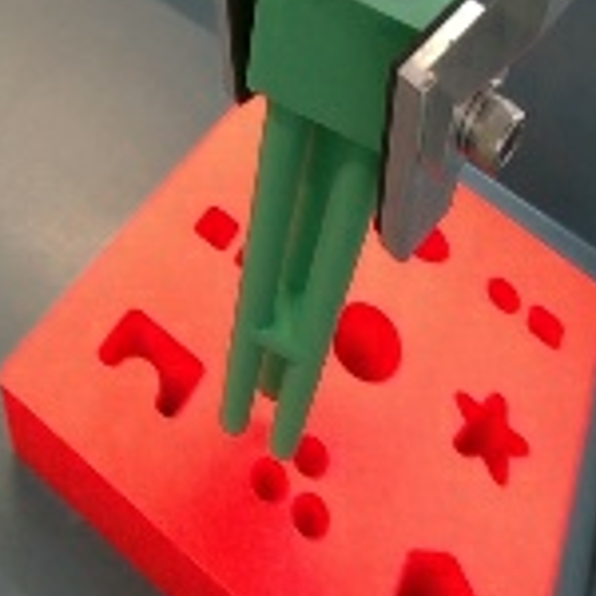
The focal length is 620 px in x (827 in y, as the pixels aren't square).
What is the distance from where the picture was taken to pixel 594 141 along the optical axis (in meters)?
0.421

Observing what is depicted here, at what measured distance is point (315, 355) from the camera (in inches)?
7.56

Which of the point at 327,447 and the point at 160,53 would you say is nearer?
the point at 327,447

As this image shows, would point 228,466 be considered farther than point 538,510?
No

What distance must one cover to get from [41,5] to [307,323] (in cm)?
36.3

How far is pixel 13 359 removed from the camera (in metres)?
0.261

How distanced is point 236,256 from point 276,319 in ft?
0.401

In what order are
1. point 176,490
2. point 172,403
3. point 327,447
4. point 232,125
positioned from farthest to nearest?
point 232,125 > point 172,403 > point 327,447 > point 176,490

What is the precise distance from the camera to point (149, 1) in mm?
475

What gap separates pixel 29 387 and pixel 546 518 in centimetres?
22.7

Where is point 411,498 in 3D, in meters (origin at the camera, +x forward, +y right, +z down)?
(0.270, 0.049, 0.065)

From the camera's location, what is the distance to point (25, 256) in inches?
13.59

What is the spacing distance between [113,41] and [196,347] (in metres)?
0.243

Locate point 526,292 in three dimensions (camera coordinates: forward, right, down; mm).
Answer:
(343, 127, -3)

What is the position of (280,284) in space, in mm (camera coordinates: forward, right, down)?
(197, -6, -4)

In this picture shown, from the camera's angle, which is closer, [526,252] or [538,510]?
[538,510]

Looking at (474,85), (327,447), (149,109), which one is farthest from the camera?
(149,109)

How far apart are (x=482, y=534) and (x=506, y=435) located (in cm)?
4.7

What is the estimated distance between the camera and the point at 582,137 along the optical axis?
424 millimetres

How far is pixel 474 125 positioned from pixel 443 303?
22.5cm

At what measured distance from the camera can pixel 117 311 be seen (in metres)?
0.282

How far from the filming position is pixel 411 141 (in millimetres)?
107

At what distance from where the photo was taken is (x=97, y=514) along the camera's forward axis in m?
0.274
